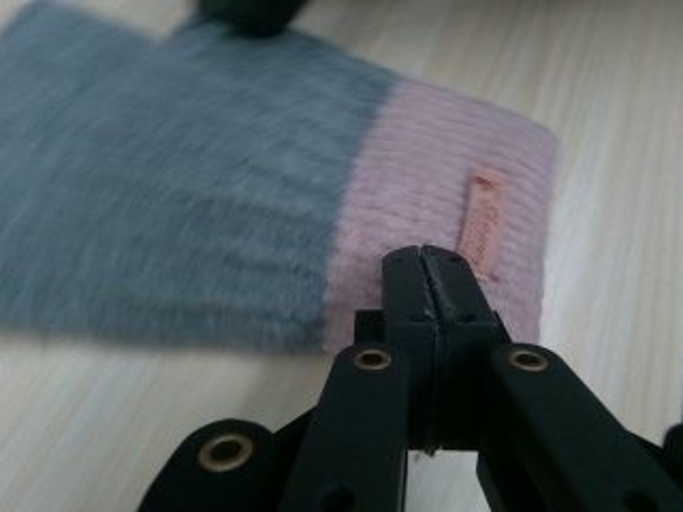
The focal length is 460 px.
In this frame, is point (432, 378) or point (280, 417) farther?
point (280, 417)

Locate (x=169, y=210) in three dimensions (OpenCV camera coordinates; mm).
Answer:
(-44, -12, 125)

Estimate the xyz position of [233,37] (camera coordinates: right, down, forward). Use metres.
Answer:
(-0.033, -0.069, 0.148)

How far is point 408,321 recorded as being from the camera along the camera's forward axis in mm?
77

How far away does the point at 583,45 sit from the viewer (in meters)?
0.168

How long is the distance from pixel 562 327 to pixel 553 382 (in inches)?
2.89

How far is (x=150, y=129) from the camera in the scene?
0.437 feet

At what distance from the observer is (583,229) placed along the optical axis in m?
0.141

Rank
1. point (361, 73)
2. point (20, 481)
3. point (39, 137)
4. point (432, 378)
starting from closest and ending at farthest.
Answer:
point (432, 378), point (20, 481), point (39, 137), point (361, 73)

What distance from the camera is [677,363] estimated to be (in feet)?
0.424

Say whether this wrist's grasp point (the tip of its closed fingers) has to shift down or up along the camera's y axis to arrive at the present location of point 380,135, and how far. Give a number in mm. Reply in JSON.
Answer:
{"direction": "up", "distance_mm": 45}

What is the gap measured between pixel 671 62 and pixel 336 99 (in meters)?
0.138

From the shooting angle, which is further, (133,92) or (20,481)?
(133,92)

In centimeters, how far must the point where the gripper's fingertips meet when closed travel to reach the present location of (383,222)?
2.4

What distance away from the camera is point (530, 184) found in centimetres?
14.3

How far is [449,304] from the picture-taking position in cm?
8.2

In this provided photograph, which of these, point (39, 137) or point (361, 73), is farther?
point (361, 73)

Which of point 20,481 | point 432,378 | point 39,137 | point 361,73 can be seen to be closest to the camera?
point 432,378

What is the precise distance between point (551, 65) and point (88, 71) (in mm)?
152

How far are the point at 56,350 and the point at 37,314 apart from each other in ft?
0.033

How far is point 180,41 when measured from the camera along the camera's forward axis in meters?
0.145

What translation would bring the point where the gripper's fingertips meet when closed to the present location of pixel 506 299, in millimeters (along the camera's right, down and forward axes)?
(28, 5, 16)

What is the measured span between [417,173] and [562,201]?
0.049m

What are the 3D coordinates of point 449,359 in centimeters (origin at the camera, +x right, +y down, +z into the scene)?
(1.8, 1.7, 7.6)

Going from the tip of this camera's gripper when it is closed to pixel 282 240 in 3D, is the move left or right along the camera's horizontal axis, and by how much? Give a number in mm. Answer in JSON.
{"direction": "left", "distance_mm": 34}

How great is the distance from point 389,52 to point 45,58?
102 mm

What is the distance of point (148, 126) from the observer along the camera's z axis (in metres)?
0.134
